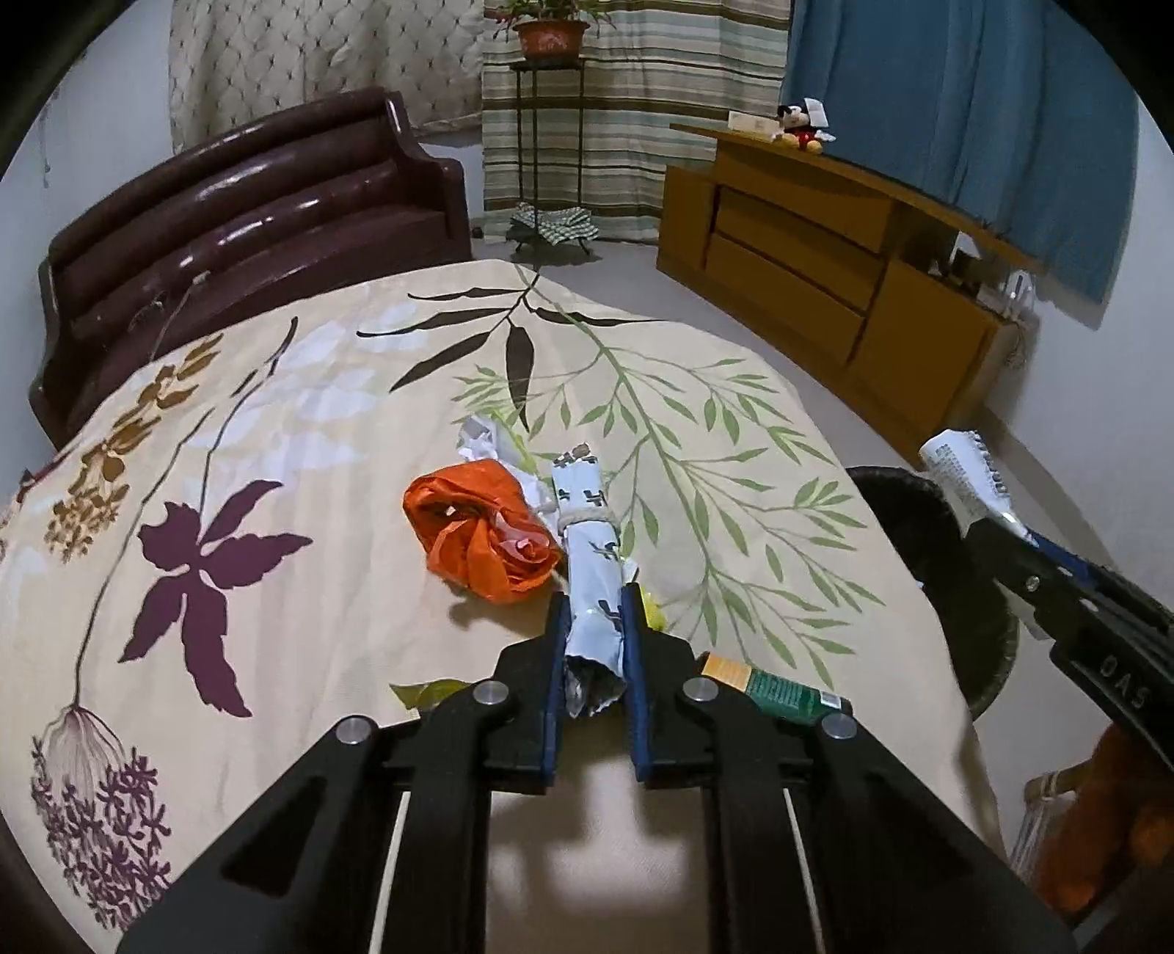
Between the dark brown headboard at <320, 197> and the orange wrapper at <470, 518>, the object deeper in the scene is the dark brown headboard.
The orange wrapper at <470, 518> has a width of 0.039 m.
Along the camera's viewing axis, the bedspread at <218, 584> is 0.145 m out.
